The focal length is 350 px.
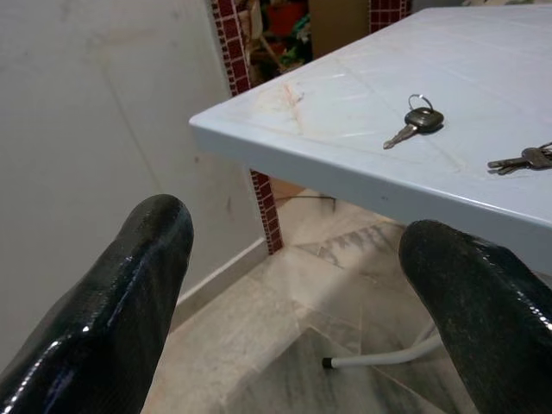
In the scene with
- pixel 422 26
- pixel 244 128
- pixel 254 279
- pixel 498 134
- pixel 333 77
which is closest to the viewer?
pixel 498 134

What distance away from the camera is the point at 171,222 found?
0.09 meters

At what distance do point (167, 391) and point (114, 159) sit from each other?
0.63m

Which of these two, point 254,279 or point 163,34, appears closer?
point 163,34

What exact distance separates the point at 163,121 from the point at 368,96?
598 millimetres

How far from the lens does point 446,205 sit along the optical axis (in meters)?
0.28

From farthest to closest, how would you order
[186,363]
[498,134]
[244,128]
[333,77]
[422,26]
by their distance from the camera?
[186,363] → [422,26] → [333,77] → [244,128] → [498,134]

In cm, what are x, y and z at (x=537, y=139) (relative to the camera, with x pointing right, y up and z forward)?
(22.9, 5.8, 31.2)

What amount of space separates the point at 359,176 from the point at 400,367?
0.76 metres

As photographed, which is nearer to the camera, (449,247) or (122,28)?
(449,247)

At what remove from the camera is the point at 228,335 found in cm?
105.4

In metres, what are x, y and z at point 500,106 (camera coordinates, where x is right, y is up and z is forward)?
(0.238, 0.106, 0.379)

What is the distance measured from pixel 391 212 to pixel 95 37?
0.78 meters

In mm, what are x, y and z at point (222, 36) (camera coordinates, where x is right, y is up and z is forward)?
(-151, 435, 910)

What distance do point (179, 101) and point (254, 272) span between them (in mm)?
632

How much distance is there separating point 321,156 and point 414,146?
0.09m

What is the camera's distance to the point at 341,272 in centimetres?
118.3

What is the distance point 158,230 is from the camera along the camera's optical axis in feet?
0.26

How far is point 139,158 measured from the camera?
88.3cm

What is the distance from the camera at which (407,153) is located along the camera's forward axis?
33.2 cm

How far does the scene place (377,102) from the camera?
449 mm

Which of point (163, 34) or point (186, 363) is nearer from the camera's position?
point (163, 34)

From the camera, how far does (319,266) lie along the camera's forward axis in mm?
1220
